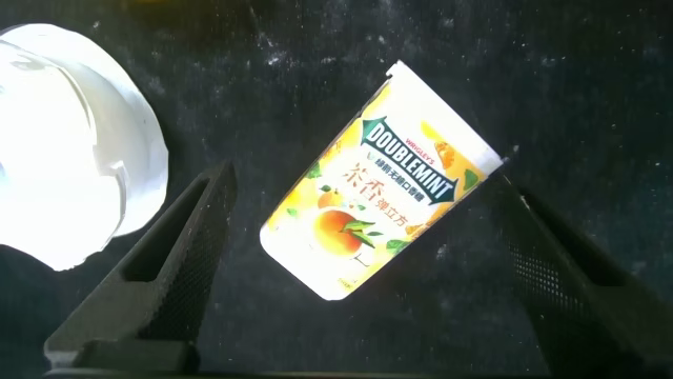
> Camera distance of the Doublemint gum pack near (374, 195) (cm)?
about 10.9 cm
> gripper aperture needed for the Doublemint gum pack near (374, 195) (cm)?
about 4.1 cm
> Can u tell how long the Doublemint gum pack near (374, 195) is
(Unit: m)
about 0.079 m
